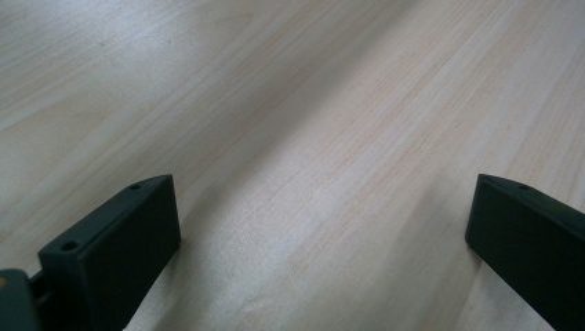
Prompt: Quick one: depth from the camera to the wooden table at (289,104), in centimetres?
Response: Roughly 15.6 centimetres.

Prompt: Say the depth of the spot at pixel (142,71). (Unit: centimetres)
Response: Roughly 16.5 centimetres.

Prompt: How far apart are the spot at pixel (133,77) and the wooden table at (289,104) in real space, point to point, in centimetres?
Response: Roughly 8.7 centimetres.

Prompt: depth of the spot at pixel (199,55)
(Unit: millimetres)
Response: Roughly 170 millimetres.

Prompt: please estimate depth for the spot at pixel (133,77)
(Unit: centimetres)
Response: Roughly 16.3 centimetres.

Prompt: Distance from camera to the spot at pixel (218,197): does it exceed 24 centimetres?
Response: Nope.

